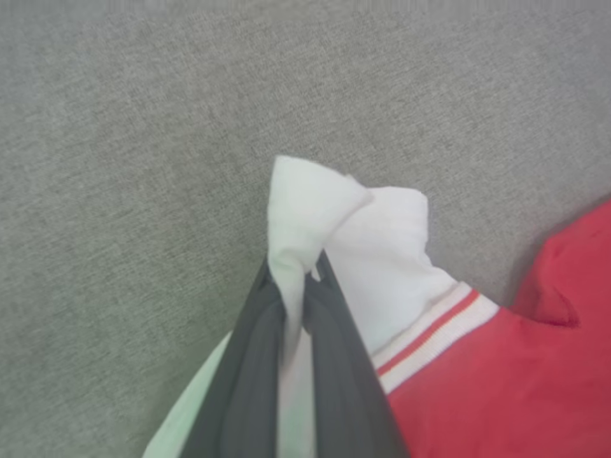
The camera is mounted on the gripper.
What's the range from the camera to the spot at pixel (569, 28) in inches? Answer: Depth: 6.8 inches.
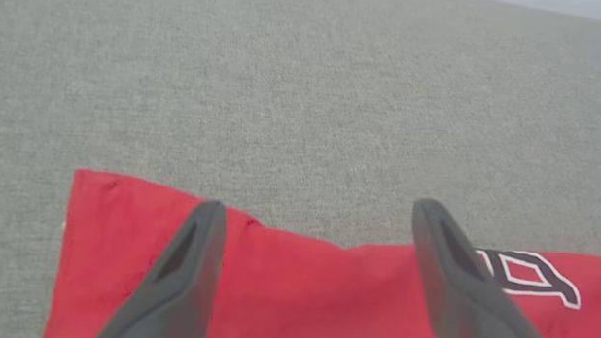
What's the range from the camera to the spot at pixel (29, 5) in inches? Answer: Depth: 11.9 inches.
